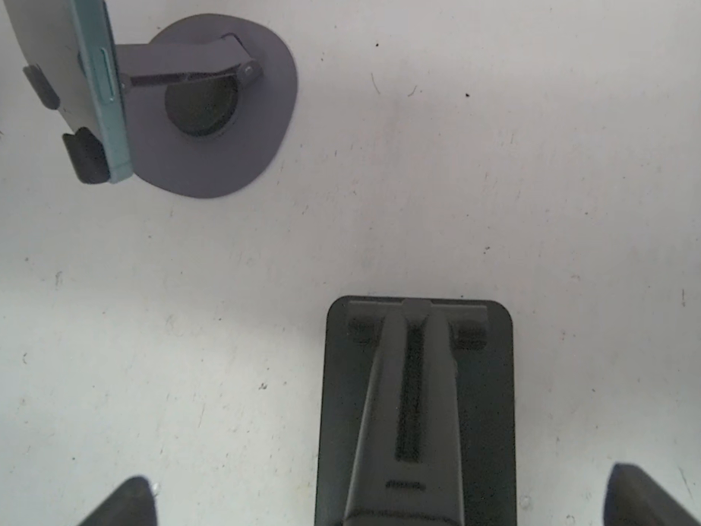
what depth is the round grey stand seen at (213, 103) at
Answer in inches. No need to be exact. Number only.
9
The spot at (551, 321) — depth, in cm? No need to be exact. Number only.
19
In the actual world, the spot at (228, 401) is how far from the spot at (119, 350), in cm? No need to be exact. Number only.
5
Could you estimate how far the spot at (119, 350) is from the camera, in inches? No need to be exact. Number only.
8
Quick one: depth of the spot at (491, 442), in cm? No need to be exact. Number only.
18
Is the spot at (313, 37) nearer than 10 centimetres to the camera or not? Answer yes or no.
no
